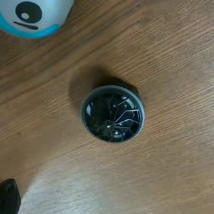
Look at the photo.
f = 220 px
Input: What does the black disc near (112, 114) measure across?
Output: The real-world width of the black disc near (112, 114) is close to 0.052 metres.
